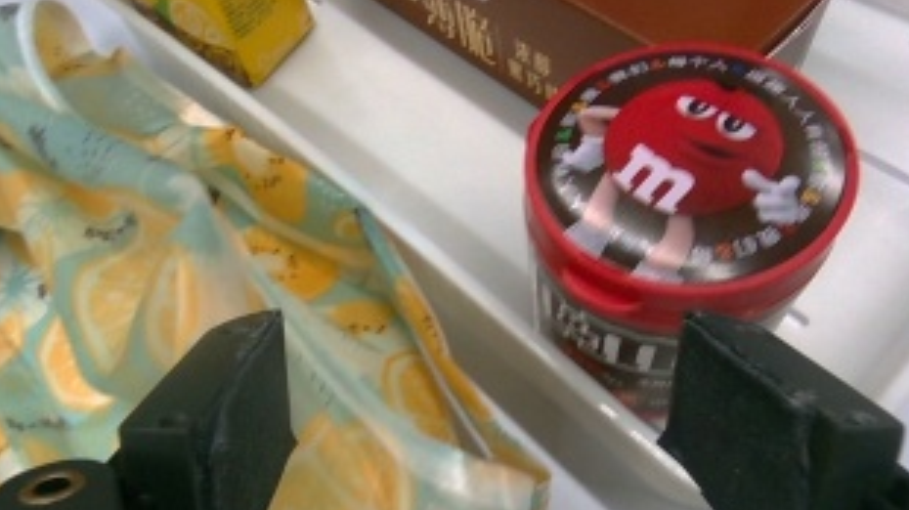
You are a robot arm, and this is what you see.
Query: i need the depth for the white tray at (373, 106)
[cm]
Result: About 24.8 cm.
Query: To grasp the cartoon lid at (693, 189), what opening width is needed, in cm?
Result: About 6.0 cm.
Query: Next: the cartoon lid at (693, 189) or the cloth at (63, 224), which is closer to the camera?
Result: The cartoon lid is closer.
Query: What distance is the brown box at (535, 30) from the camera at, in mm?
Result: The camera is 200 mm from the brown box at (535, 30).
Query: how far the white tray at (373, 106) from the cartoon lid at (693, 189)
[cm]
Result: I'd say 15.9 cm.
